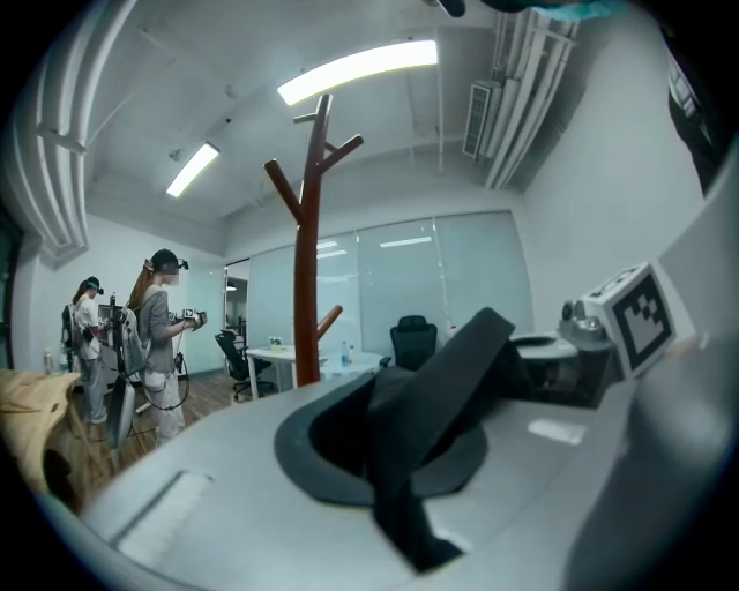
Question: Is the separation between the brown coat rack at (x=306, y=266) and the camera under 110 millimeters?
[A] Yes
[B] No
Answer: B

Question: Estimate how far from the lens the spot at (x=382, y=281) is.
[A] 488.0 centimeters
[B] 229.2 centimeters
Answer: B

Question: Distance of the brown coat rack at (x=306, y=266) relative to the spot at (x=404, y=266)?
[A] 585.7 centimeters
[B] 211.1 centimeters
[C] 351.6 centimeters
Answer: B

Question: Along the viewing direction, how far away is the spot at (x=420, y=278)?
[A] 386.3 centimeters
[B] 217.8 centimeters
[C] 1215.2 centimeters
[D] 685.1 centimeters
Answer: B

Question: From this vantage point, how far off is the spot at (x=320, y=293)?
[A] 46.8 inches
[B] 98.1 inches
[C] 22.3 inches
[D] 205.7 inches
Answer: B

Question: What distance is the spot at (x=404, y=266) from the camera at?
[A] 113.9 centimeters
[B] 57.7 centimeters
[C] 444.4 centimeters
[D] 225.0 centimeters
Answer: D

